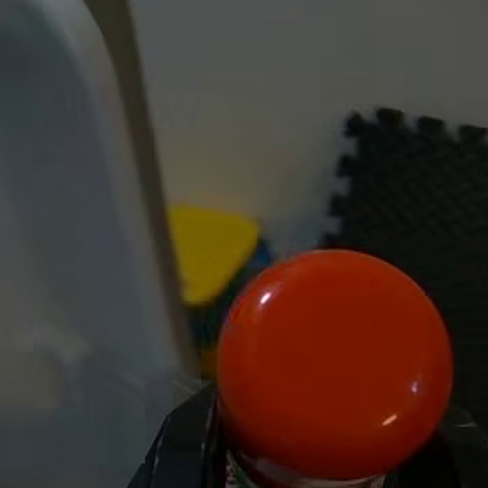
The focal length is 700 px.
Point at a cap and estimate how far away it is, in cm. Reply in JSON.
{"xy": [336, 362], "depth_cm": 8.2}
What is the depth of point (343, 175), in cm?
95.3
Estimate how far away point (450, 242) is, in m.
0.882
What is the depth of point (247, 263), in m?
1.019
